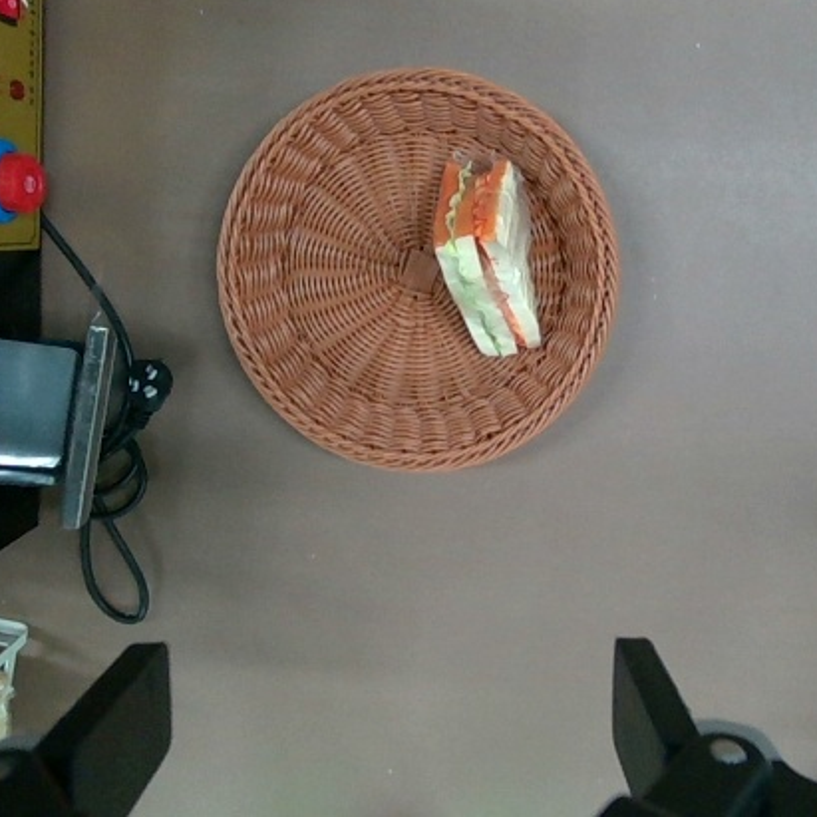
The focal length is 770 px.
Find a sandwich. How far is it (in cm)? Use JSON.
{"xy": [484, 209], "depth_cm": 50.7}
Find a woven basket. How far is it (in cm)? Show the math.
Location: (350, 340)
Edges: (418, 70), (418, 470)
Size in pixels = 470 - 70 = 400 px
Physical size ~ 29.0 cm
Depth = focal length * physical size / size in pixels = 770 * 29.0 / 400 = 55.8 cm
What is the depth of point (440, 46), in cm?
58.8
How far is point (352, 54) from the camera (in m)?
0.59
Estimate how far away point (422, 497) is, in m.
0.64
